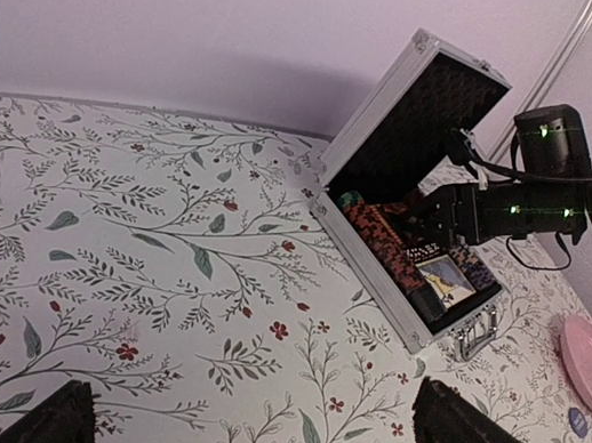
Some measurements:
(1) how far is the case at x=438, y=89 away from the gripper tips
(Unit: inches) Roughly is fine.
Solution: Distance is 15 in.
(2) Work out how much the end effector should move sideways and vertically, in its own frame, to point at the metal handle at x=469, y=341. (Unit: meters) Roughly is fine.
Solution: You'd move 0.25 m to the right and 0.21 m down.
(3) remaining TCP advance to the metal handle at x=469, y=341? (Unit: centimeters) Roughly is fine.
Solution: Approximately 22 cm.
